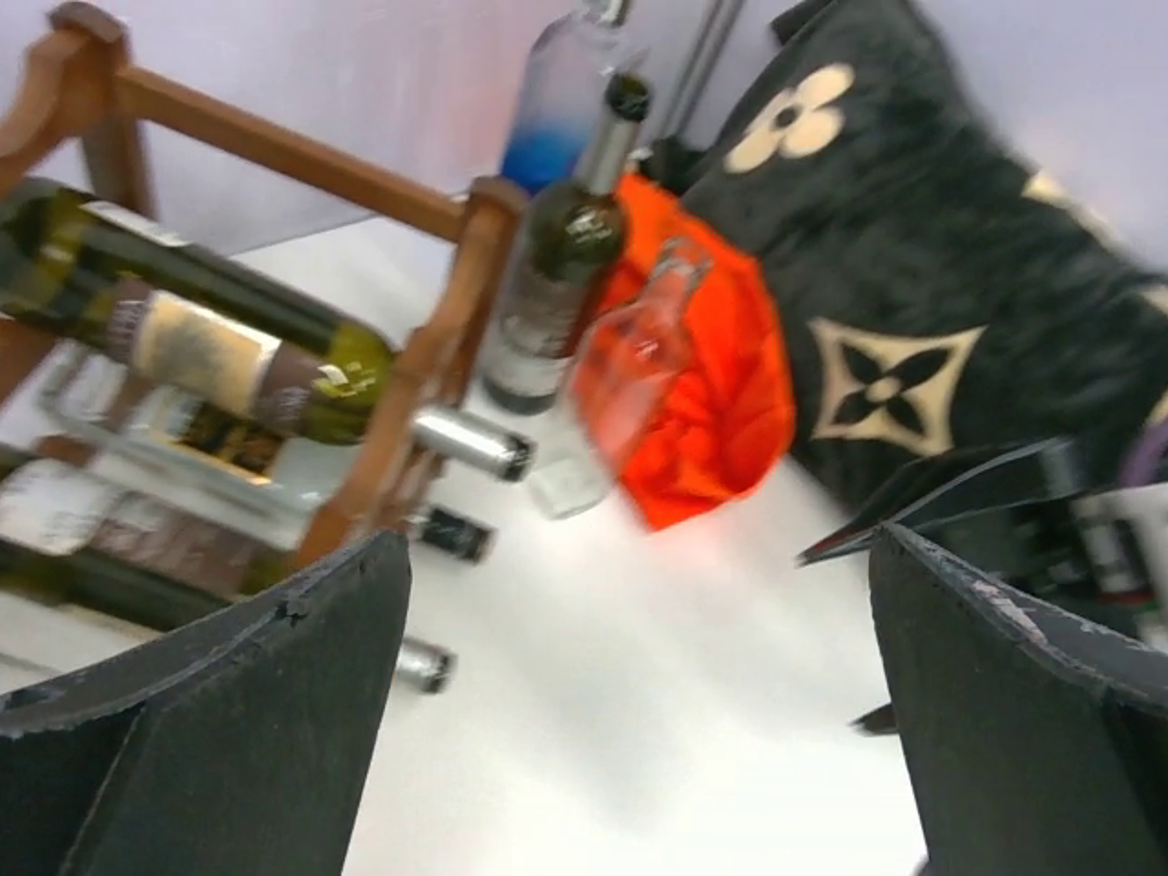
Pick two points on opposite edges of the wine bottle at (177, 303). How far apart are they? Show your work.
Actual size ≈ 7.2 cm
Edge pixels: (144, 377), (202, 249)
Apparent size = sqrt((202 - 144)^2 + (377 - 249)^2) = 141 px
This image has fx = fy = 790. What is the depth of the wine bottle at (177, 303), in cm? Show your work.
Depth = focal length * actual size / apparent size = 790 * 7.2 / 141 = 40.3 cm
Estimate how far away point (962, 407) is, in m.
0.613
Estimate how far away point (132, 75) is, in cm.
38.2
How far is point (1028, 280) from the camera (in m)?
0.601
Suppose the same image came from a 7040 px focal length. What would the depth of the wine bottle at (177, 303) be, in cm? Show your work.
Depth = focal length * actual size / apparent size = 7040 * 7.2 / 141 = 359.5 cm
